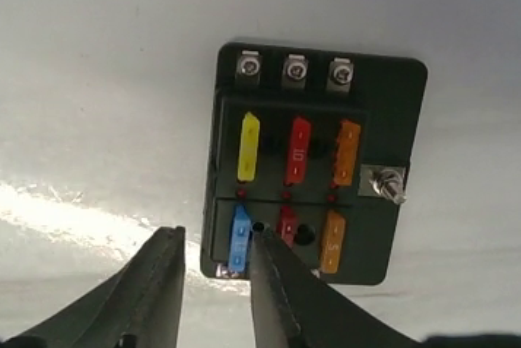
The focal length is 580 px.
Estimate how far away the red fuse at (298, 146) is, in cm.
19.3
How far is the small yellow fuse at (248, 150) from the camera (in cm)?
19.3
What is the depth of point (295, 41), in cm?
18.9
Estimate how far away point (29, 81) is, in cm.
18.9
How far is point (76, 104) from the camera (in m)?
0.193
